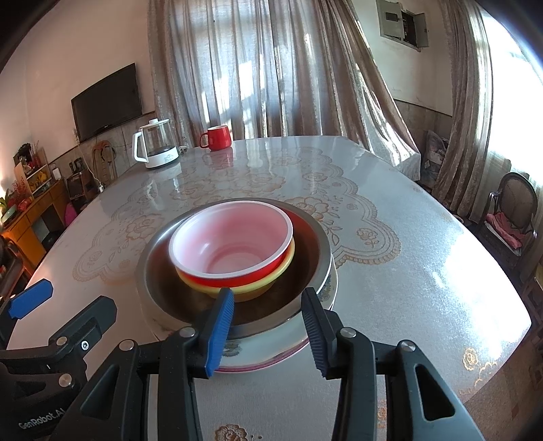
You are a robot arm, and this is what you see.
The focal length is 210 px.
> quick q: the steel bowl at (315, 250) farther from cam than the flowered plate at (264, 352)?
Yes.
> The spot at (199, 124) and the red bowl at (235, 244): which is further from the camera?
The spot at (199, 124).
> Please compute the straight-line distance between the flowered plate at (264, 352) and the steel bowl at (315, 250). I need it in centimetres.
9cm.
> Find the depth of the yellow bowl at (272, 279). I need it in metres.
0.16m.
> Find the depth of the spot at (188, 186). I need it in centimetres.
48cm.
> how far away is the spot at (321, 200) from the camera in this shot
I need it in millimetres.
372mm.
